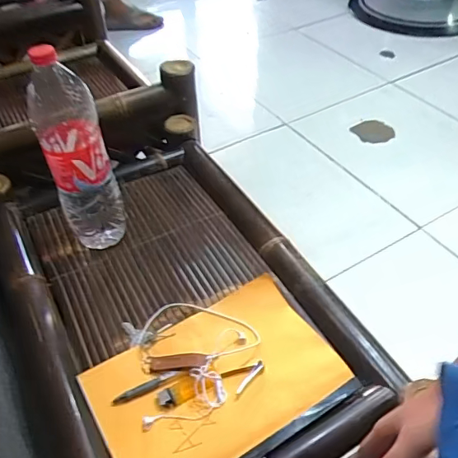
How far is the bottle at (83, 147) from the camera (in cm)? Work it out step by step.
Opposite edges: (42, 44), (102, 250)
Actual size ≈ 31.0 cm
Size in the image = √((102 − 42)² + (250 − 44)²) = 215 px
Focal length ≈ 470 px
Distance = focal length × actual size ÷ size in the image = 470 × 31.0 ÷ 215 = 67.8 cm
